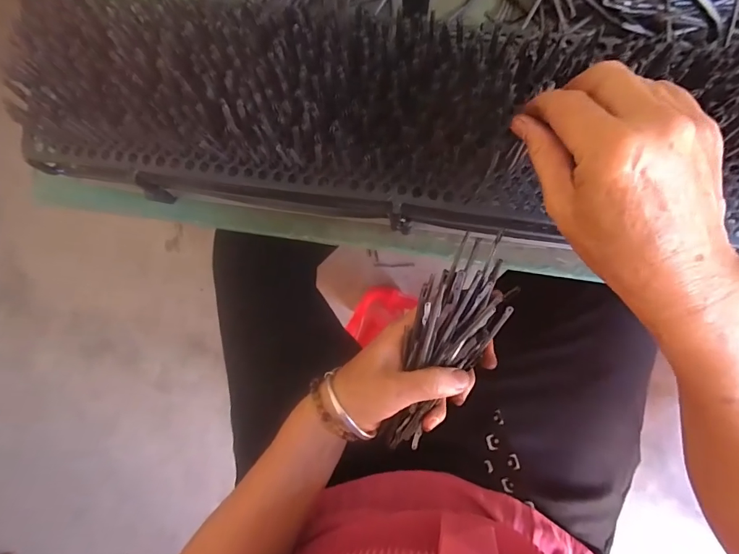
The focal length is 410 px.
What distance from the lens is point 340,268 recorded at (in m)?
0.97

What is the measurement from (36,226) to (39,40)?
3.157 feet

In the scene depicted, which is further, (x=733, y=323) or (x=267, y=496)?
(x=267, y=496)

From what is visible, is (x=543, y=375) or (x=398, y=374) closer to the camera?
(x=398, y=374)

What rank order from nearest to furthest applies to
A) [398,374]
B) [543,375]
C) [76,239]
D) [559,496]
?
1. [398,374]
2. [559,496]
3. [543,375]
4. [76,239]

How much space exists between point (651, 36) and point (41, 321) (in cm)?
144.1

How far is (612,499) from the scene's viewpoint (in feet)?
1.28

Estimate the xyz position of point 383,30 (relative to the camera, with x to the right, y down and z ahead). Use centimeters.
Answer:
(1.0, -17.0, 28.2)

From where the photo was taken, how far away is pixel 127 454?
110.1cm

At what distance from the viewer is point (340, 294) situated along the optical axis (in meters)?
0.98

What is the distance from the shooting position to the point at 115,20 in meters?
0.29

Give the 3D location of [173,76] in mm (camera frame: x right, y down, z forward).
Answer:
(-138, -141, 287)

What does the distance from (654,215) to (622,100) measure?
5.4 centimetres

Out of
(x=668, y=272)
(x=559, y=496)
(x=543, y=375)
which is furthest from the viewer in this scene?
(x=543, y=375)

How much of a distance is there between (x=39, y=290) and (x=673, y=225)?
1.37 m

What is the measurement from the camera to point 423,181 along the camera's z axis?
0.30 metres

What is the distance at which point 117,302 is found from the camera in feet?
3.48

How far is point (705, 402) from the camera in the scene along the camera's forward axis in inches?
8.05

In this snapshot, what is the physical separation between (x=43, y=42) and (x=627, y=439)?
602mm

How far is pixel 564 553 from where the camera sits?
1.068 ft

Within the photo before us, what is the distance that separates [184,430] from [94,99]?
3.224ft

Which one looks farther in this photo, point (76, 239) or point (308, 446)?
point (76, 239)

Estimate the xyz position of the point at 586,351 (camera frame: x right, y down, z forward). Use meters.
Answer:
(0.218, 0.075, 0.410)
